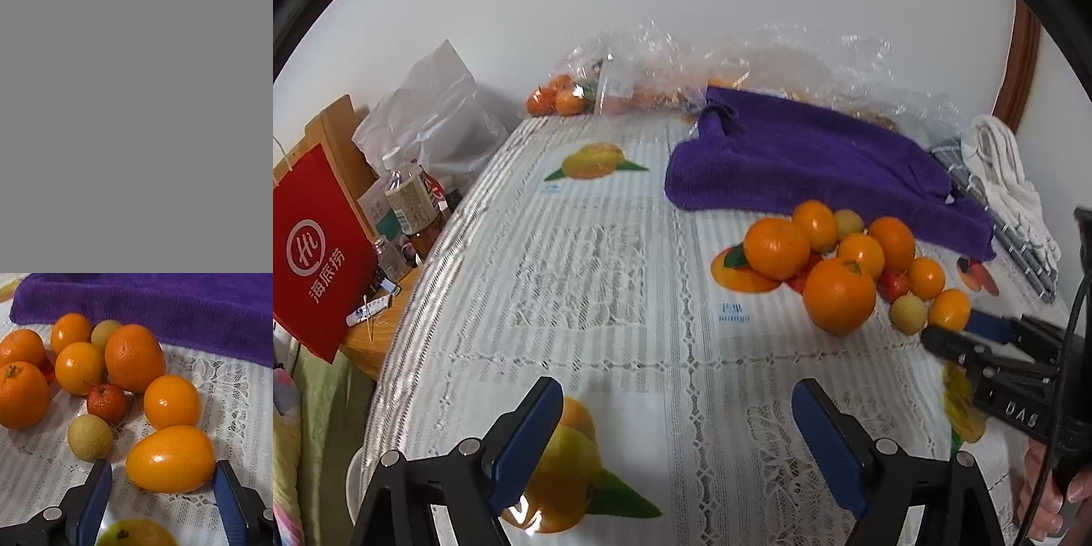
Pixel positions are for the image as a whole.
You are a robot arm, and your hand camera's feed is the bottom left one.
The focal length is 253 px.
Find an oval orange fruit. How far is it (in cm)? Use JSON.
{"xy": [171, 459], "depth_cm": 10.7}
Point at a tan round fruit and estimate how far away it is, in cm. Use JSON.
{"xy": [90, 437], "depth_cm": 12.1}
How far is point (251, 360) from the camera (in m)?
0.17
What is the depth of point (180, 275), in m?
0.25
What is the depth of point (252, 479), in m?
0.12
